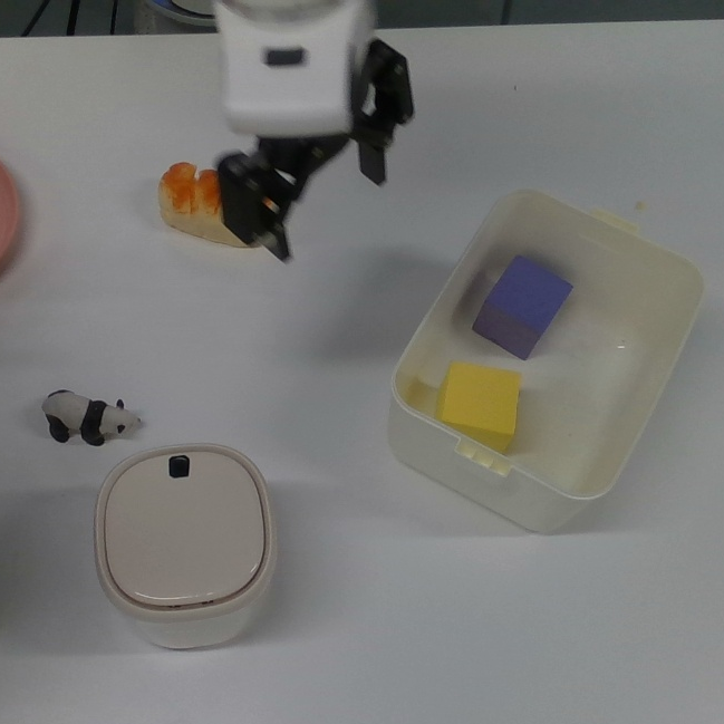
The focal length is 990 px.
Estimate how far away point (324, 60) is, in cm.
49.8
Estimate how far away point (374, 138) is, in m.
0.65
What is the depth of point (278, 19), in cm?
50.0
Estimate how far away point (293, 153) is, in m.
0.61
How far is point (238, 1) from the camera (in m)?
0.50
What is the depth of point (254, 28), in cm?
50.5
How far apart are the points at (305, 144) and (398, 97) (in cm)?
8.1
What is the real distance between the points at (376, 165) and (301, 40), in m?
0.20
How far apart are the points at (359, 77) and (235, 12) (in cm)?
9.0
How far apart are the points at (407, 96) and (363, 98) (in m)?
0.08
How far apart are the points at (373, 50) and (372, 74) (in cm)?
1.8
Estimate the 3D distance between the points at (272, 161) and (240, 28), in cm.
11.2
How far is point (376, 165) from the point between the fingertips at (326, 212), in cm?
4.8
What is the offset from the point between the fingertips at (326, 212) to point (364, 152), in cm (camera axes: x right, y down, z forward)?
2.6, -4.1, -0.8
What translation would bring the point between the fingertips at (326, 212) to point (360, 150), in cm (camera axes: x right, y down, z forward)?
2.4, -4.3, -0.7
